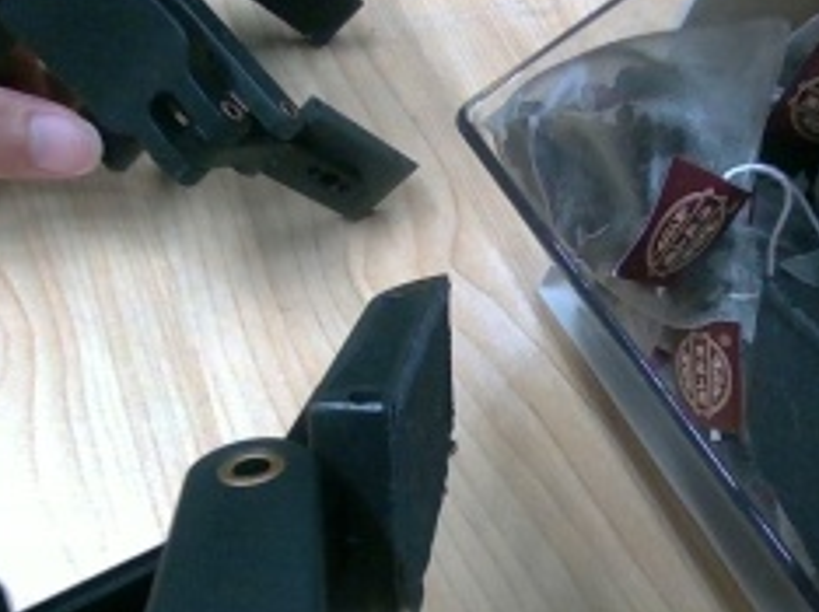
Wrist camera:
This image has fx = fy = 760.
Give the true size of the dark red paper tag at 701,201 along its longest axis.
2.2 cm
